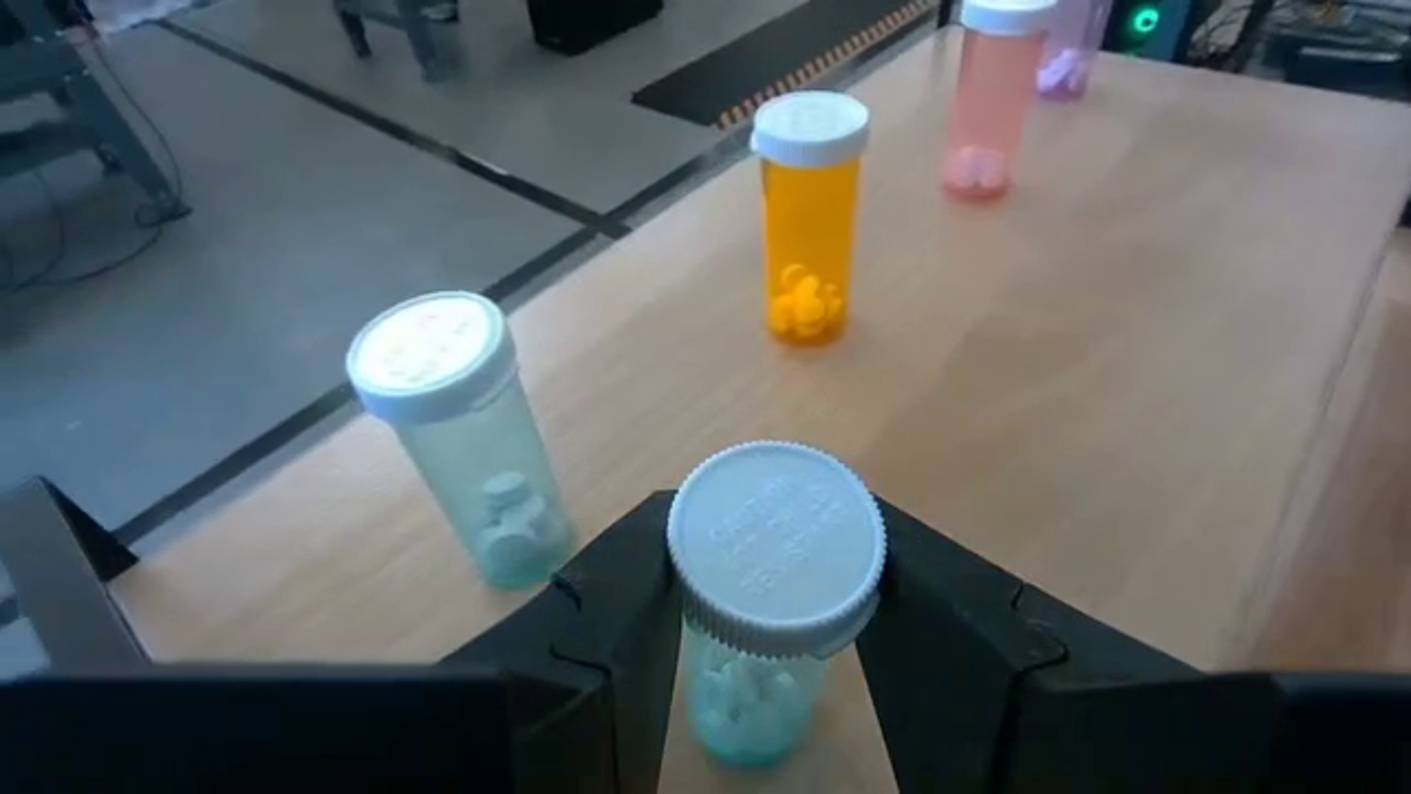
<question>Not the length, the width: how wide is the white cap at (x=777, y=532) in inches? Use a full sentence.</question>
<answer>To grasp the white cap at (x=777, y=532), the gripper must open about 1 inch.</answer>
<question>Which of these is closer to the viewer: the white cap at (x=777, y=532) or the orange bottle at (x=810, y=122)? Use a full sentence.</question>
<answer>Between the white cap at (x=777, y=532) and the orange bottle at (x=810, y=122), the one closer to the camera is the white cap.</answer>
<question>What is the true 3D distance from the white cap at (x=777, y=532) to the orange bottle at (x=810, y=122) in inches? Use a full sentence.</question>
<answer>The vector from the white cap at (x=777, y=532) to the orange bottle at (x=810, y=122) has a length of 4 inches.</answer>
